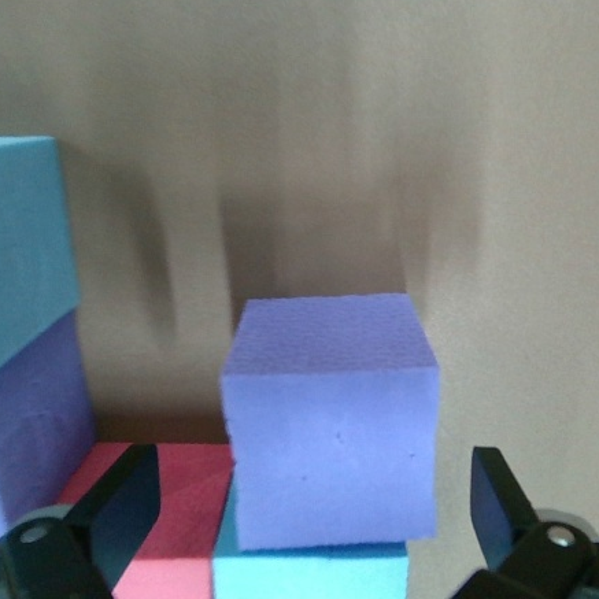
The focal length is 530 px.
Does a push to the left in the image carry the pink block @ <169, 568> toward or away from the purple block @ <331, 379>?
away from
Zoomed in at the top of this image and scrolling down, which of the pink block @ <169, 568> or the purple block @ <331, 379> comes into view first?
the purple block
